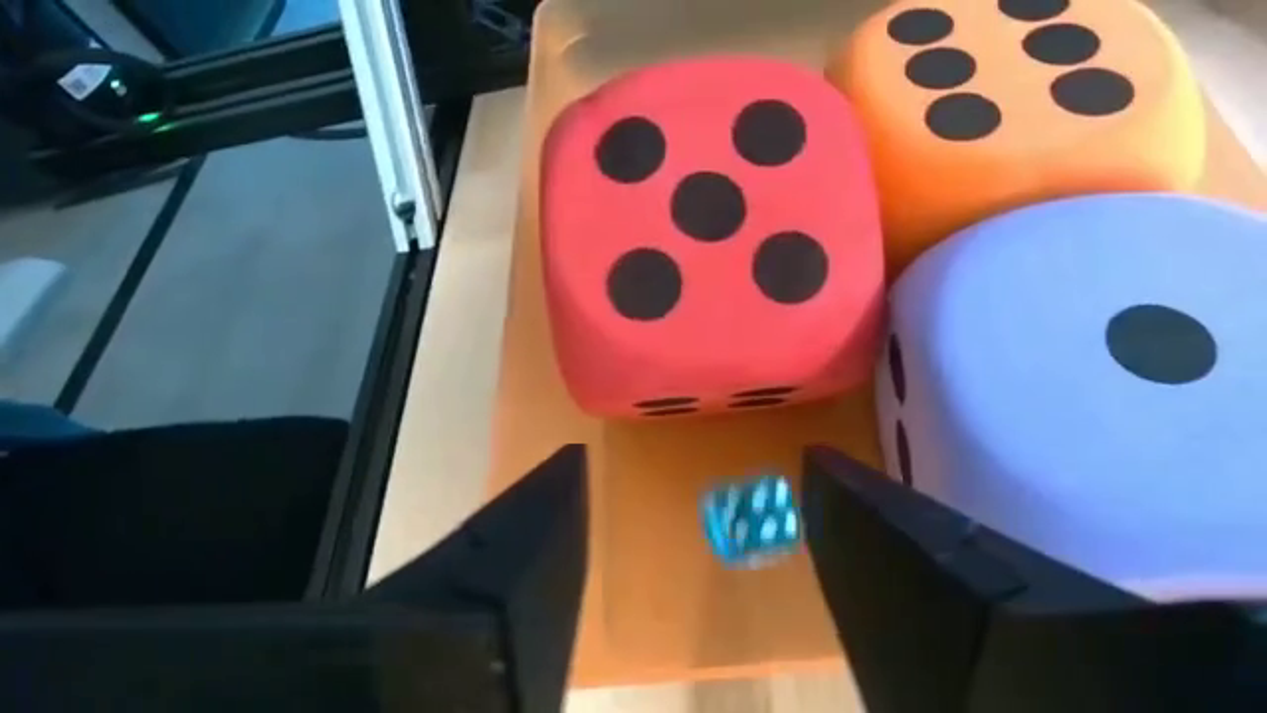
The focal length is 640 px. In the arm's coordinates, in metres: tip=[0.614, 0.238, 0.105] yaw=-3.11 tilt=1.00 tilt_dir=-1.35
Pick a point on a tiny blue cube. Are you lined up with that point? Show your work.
Tiny blue cube: at (749, 519)
Going straight down, the gripper lands at: (735, 516)
Offset right in the image ≈ 0.002 m
Offset up in the image ≈ -0.001 m
Image right, in the arm's axes = (cos(yaw), sin(yaw)) = (cos(-3.11), sin(-3.11)) = (-1.000, -0.032)
Image up, in the arm's axes = (-sin(yaw), cos(yaw)) = (0.032, -1.000)
Move = offset right × image right + offset up × image up = 0.002 × (-1.000, -0.032) + (-0.001) × (0.032, -1.000) = (-0.002, 0.001) m
Target = tip + move = (0.614, 0.238) + (-0.002, 0.001) = (0.612, 0.239) m
Distance to move = √((-0.002)² + 0.001²) = 0.002 m
Lined up (within 0.02 m)? 0.002 < 0.02, so yes
